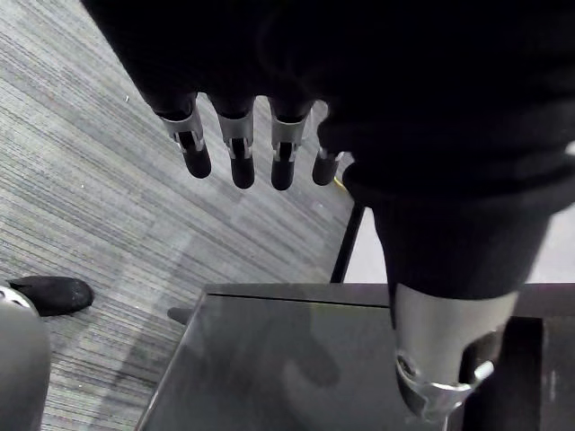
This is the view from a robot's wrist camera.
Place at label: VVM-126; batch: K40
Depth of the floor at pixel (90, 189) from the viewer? 21.5 inches.
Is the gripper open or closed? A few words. The hand is open.
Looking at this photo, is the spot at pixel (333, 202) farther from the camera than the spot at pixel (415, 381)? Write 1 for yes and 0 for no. 1
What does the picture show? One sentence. A black and silver robot hand is held above a dark, shiny surface, with a grey striped floor below.
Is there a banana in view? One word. No
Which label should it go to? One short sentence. It should go to VVM-126.
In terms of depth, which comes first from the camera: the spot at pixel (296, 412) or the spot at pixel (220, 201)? The spot at pixel (296, 412).
